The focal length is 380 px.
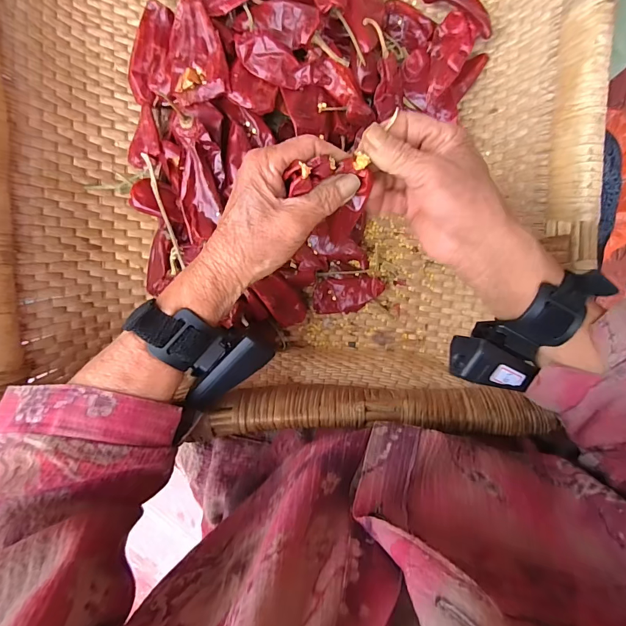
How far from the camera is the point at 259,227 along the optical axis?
0.24 meters

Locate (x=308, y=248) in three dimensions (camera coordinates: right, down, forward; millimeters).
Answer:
(-3, -66, 372)

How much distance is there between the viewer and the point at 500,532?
212 mm

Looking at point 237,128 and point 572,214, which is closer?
point 572,214

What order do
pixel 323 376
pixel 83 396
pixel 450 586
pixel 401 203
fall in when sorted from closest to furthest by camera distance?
pixel 450 586
pixel 83 396
pixel 401 203
pixel 323 376

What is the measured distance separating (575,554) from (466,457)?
0.07 meters

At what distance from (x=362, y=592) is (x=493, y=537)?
0.277 ft

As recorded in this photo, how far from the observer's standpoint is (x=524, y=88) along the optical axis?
328mm

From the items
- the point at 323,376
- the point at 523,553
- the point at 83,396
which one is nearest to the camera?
the point at 523,553

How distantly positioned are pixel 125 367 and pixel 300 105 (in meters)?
0.26

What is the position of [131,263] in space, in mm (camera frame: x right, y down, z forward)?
(-178, -51, 390)

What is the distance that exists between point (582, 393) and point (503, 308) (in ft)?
0.24

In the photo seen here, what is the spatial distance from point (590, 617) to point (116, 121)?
496 mm

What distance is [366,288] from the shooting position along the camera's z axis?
1.268ft

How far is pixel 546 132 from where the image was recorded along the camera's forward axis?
1.018ft

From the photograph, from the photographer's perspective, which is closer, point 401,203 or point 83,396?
point 83,396

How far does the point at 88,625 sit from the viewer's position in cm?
19.3

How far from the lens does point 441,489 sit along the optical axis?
0.763 feet

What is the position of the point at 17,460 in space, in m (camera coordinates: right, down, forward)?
(-0.166, 0.082, 0.234)

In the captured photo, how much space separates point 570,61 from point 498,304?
0.729 ft

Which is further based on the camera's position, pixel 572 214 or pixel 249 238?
pixel 572 214

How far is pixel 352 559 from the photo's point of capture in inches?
7.40

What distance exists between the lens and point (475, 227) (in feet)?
0.73
